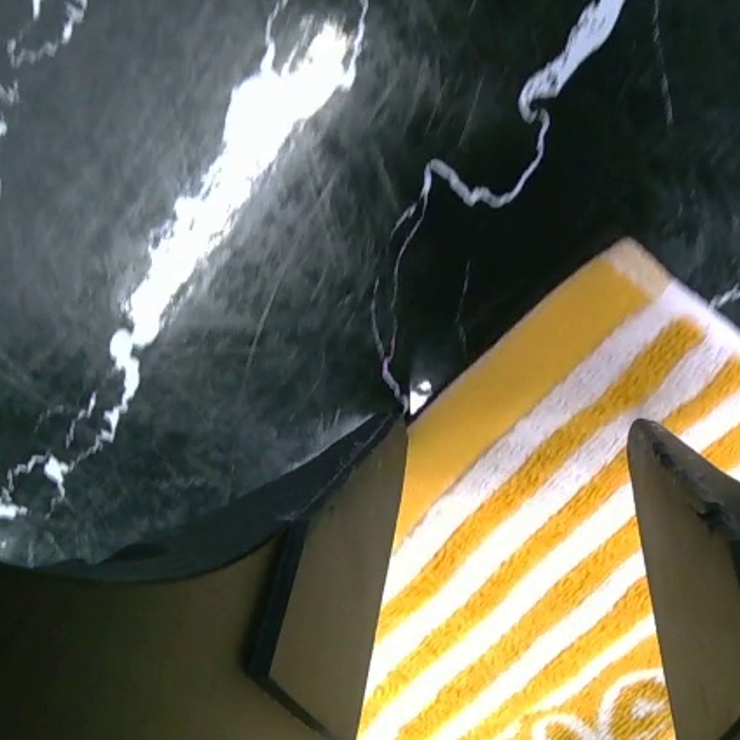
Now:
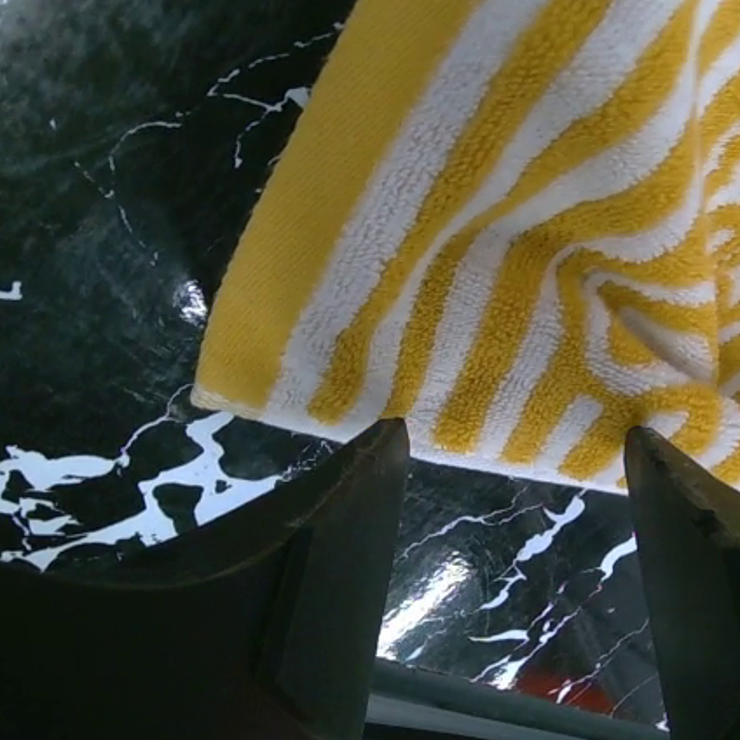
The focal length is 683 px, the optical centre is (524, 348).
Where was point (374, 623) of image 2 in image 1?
on the gripper
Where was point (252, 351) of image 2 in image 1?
out of view
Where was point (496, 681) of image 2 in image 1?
out of view
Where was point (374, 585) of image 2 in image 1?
on the gripper
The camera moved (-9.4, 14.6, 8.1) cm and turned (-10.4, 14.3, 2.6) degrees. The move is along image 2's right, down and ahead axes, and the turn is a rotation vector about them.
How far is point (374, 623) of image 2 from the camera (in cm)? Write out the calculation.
In image 1: it moves with the camera, so can't triangulate
Depth ≈ 12.0 cm
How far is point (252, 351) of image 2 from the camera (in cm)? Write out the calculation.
In image 1: out of view, so can't triangulate
Depth ≈ 13.2 cm
